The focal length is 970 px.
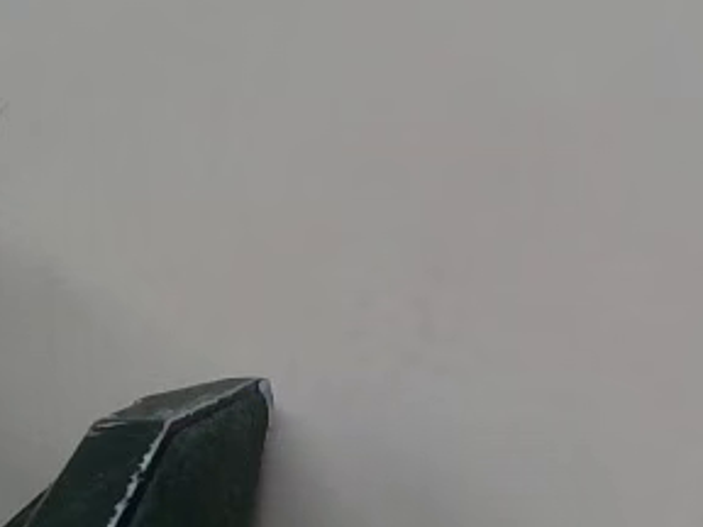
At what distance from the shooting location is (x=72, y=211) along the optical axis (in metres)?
0.121

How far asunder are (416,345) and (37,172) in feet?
0.166

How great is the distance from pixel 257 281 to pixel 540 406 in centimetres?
3.7

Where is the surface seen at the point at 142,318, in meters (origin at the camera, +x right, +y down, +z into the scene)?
(-0.023, 0.006, 0.113)

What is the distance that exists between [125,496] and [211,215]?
60 mm

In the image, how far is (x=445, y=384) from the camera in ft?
0.368

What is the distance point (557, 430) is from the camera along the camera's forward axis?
0.110 m

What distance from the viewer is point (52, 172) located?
0.409 feet

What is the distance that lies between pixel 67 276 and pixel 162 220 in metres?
0.013

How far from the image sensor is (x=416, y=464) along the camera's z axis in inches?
4.14

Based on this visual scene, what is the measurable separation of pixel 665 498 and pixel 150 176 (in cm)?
7.4

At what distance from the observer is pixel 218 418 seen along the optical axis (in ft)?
0.275

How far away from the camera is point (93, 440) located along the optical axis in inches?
2.92

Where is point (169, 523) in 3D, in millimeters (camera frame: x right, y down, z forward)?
(-13, 19, 71)

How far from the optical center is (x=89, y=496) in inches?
2.67

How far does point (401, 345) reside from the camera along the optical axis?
0.115 m

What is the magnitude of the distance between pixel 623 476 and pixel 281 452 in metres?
0.039

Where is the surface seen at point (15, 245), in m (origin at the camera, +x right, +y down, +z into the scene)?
(-0.038, -0.002, 0.117)
